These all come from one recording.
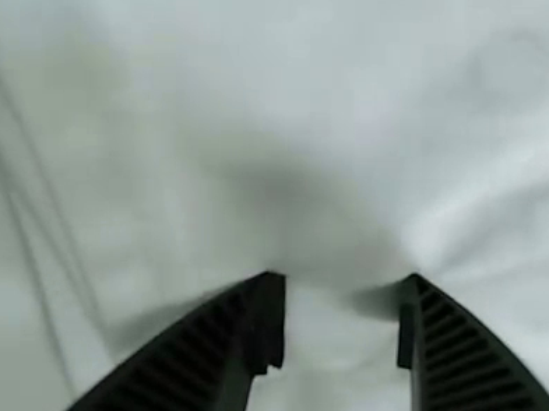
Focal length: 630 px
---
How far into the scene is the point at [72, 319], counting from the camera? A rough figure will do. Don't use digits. Fourteen centimetres
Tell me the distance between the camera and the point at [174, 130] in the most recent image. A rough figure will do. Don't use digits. Thirteen centimetres
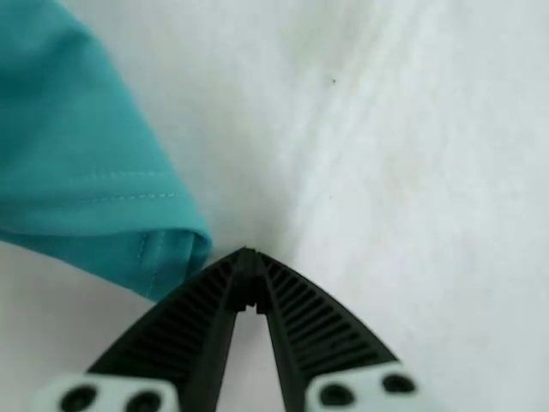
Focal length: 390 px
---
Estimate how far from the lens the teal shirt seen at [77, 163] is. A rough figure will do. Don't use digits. Eleven centimetres
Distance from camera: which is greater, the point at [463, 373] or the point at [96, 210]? The point at [463, 373]
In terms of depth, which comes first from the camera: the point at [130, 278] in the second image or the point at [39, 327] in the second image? The point at [130, 278] in the second image
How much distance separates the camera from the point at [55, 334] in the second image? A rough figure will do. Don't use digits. Fourteen centimetres
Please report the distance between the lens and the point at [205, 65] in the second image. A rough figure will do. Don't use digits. Twelve centimetres
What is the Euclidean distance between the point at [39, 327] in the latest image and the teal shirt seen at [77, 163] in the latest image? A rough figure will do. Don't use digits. Eight centimetres
